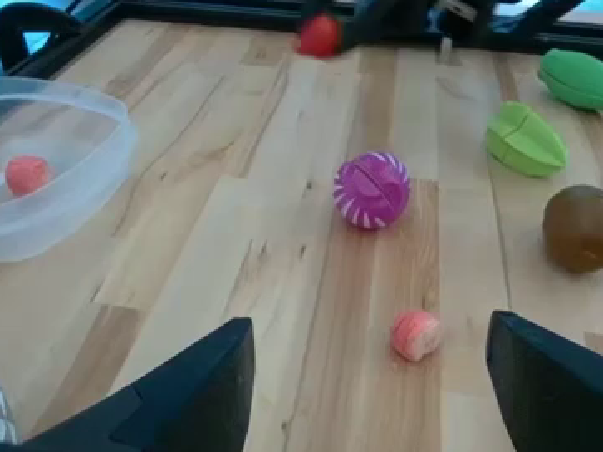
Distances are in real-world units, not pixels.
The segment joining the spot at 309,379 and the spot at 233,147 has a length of 24.8 centimetres.
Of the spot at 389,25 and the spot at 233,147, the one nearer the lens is the spot at 389,25.
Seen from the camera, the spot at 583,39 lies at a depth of 65.1 centimetres.
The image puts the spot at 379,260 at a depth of 36.8 centimetres.
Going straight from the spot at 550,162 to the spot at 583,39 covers 32.1 centimetres.
